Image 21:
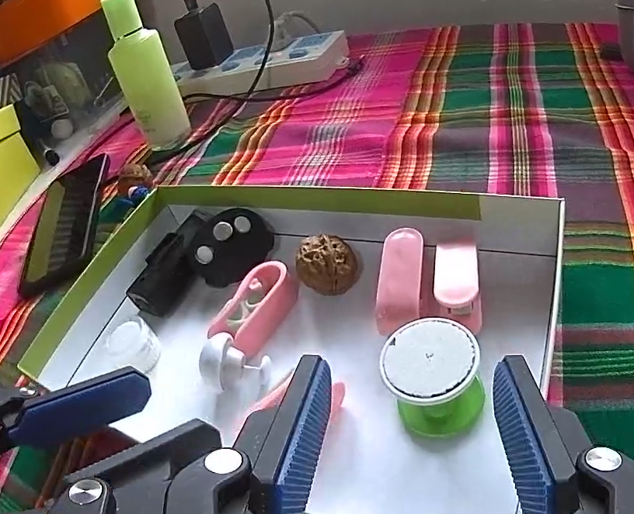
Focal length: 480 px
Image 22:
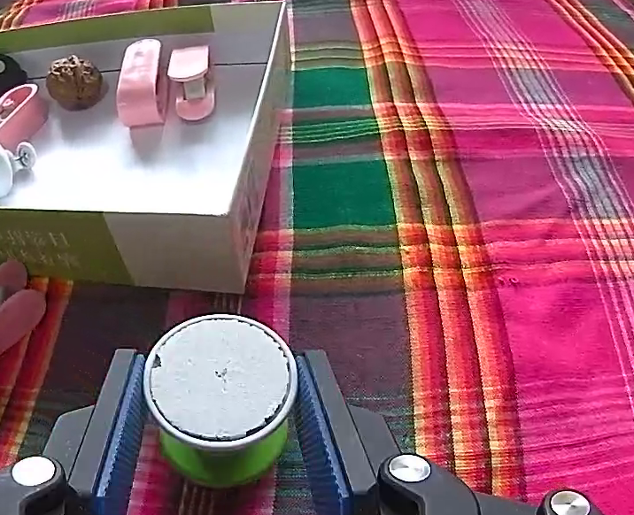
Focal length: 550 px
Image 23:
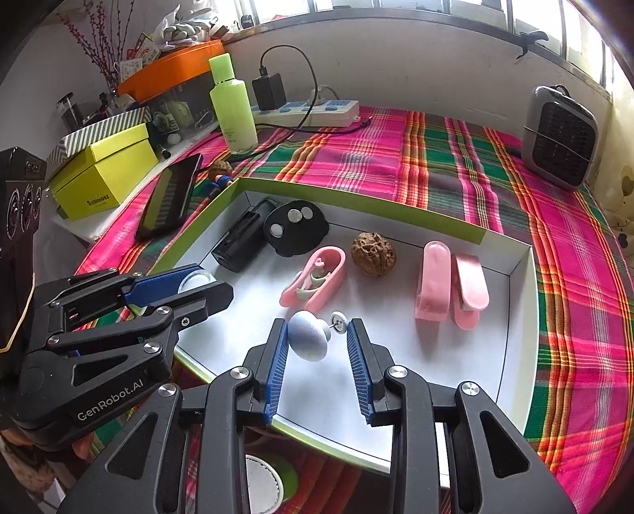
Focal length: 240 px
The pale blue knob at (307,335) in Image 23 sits 0.105 metres from the camera.
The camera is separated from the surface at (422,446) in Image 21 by 0.163 metres.
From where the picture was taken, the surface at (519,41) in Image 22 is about 0.281 metres away.
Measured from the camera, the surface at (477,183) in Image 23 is 0.207 metres away.
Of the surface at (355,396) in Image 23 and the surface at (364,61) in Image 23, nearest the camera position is the surface at (355,396) in Image 23.
